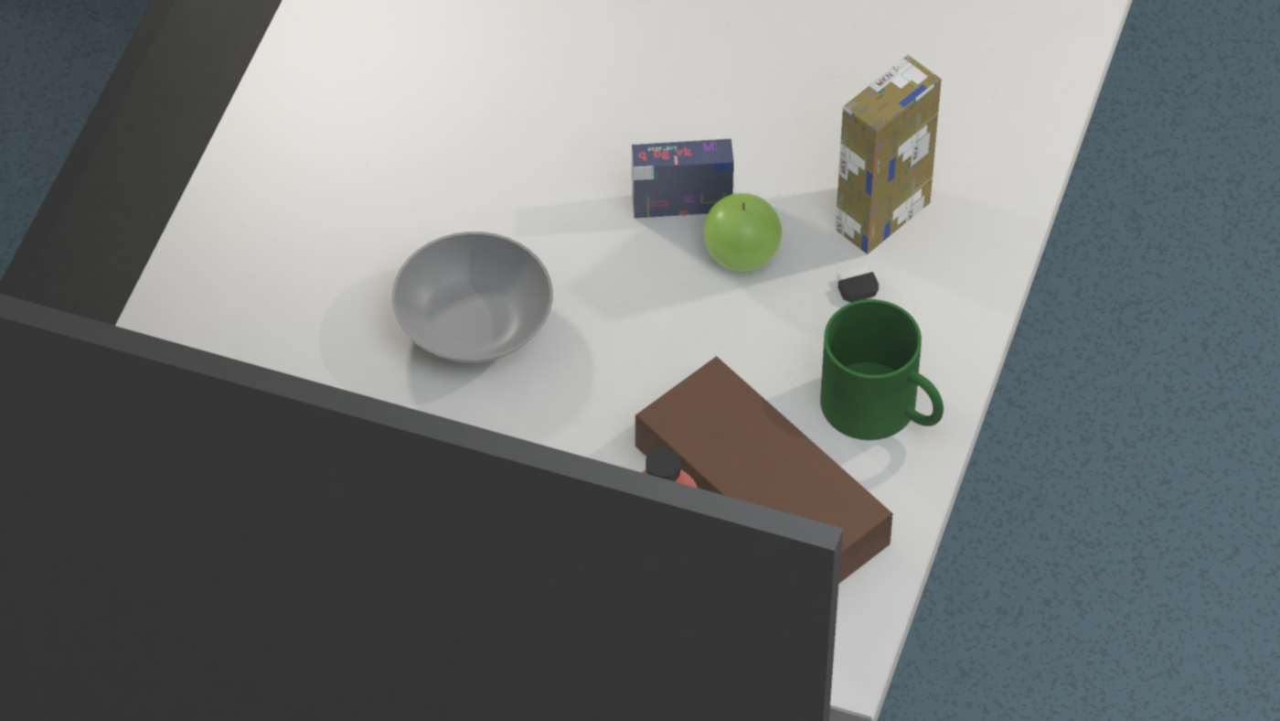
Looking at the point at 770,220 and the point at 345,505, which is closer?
the point at 345,505

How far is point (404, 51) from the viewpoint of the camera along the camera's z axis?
3967mm

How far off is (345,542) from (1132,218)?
196.3 cm

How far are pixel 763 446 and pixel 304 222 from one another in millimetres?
511

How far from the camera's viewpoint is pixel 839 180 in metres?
3.777

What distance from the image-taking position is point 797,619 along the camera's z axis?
3.030 m

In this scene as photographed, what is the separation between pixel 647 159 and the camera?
379.1 cm

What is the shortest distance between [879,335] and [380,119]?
544 mm

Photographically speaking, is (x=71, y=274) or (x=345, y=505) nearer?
(x=345, y=505)

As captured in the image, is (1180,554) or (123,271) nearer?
(123,271)

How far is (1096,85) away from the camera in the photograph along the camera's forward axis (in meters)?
3.943

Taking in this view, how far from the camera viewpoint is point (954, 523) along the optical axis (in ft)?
15.288

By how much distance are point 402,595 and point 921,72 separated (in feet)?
2.664

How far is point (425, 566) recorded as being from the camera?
3144 millimetres

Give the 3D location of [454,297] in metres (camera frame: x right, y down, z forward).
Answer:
(-0.169, -0.057, 3.788)

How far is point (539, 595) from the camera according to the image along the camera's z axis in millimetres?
3122

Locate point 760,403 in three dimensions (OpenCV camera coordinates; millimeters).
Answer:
(106, 38, 3662)
